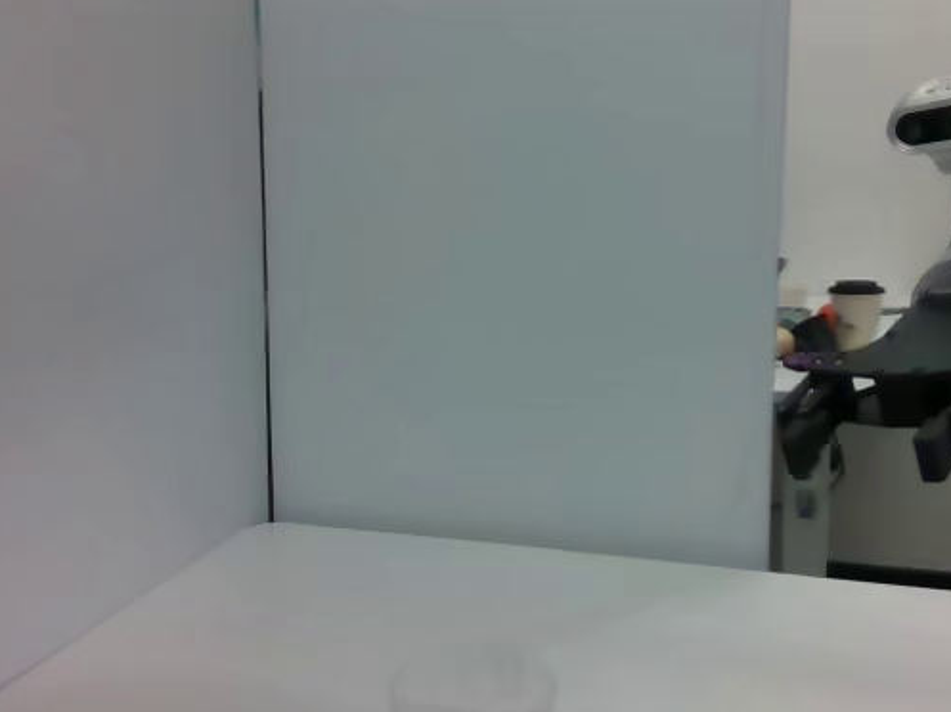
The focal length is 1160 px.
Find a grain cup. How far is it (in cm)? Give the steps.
Location: (473, 689)
Endpoints: (390, 693), (554, 676)
Apparent size = √((554 − 390)² + (693 − 676)²) = 165 px
Actual size ≈ 9.5 cm
Depth = focal length × actual size ÷ apparent size = 1160 × 9.5 ÷ 165 = 66.8 cm
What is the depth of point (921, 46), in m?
2.557
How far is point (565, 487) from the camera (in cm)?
91.5
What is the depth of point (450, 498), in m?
0.945
